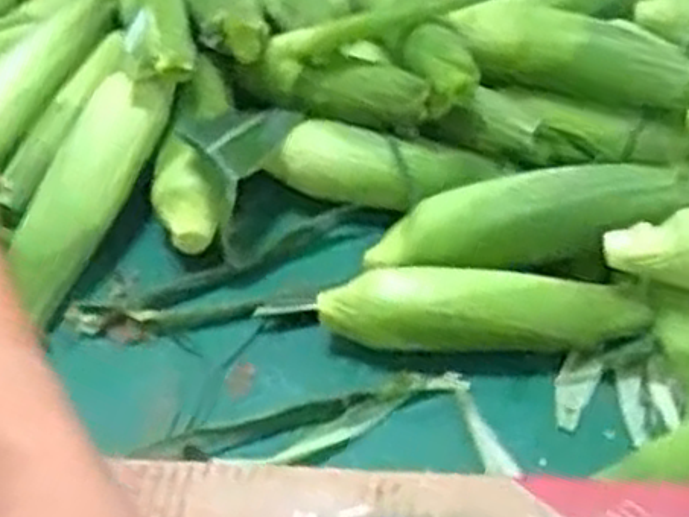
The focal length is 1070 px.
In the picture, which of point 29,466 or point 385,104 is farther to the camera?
point 385,104

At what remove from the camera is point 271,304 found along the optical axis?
2.477 feet

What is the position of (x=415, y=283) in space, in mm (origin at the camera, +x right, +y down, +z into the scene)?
(48, 17, 719)

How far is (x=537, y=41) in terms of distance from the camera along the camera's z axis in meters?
0.786

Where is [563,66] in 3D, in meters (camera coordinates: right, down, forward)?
(0.160, -0.141, 0.778)

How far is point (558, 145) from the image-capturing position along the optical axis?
76.9 centimetres

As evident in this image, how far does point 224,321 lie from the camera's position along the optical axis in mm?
754

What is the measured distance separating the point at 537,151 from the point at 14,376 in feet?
1.742

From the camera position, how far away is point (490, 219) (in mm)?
741

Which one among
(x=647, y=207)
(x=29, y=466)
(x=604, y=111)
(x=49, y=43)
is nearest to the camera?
(x=29, y=466)

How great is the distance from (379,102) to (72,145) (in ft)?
0.762

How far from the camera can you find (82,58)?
2.976 ft

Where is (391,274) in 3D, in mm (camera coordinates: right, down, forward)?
(32, 11, 721)

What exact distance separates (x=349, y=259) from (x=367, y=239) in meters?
0.020

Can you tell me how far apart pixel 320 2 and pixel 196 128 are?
152mm

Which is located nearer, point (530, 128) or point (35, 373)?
point (35, 373)

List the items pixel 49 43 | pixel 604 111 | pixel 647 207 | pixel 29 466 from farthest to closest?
pixel 49 43 → pixel 604 111 → pixel 647 207 → pixel 29 466

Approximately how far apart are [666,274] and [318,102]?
0.295 meters

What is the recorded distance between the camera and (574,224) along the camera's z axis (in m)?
0.718

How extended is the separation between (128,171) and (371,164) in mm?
182

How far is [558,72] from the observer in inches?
30.73

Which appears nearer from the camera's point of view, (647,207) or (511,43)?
(647,207)

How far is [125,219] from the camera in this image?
0.806 meters
